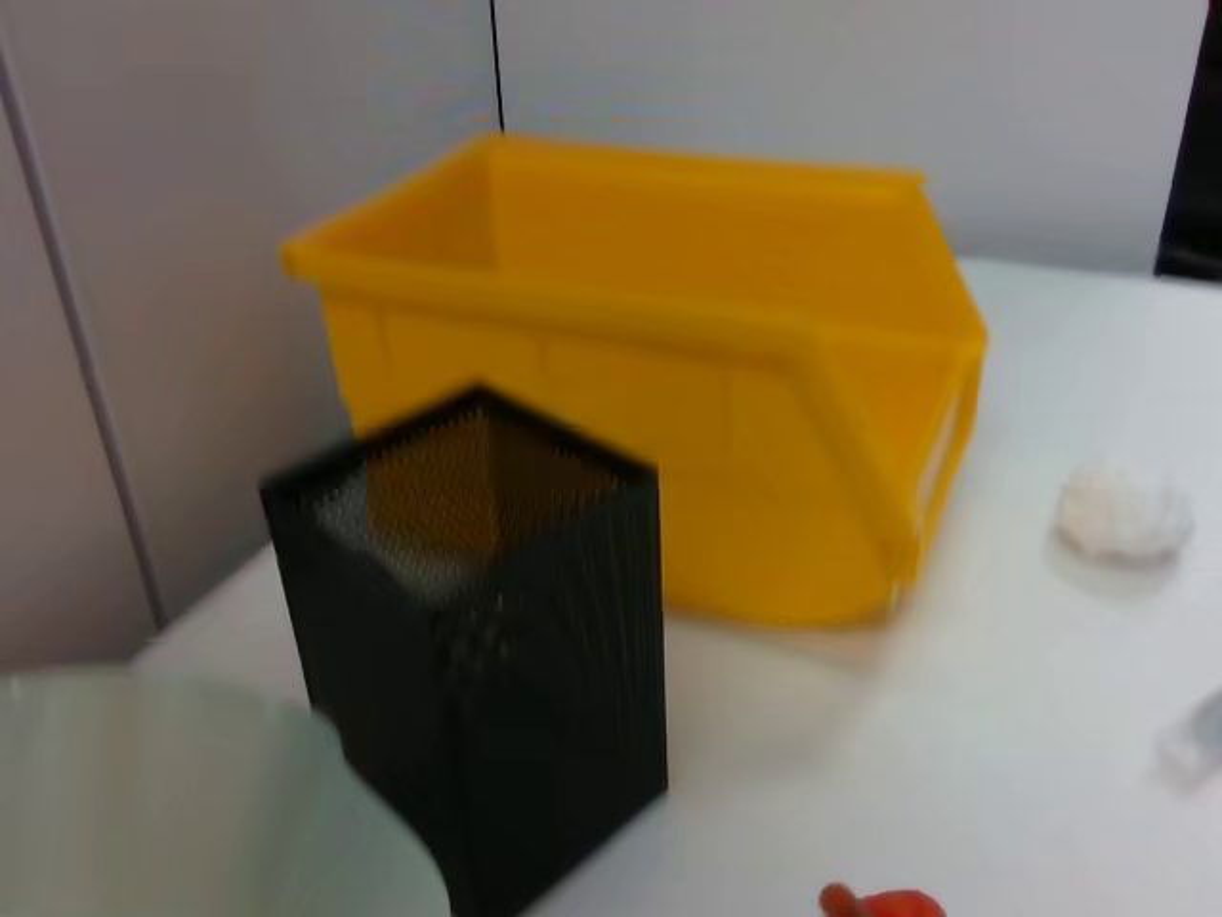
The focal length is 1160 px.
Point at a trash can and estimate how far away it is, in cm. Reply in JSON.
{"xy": [650, 381], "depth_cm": 36.0}
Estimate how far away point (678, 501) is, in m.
0.381
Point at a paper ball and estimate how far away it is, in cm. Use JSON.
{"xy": [1125, 511], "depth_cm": 41.8}
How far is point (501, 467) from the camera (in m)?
0.334
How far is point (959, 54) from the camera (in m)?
0.655
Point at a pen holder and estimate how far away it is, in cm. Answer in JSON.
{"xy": [487, 650], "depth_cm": 26.0}
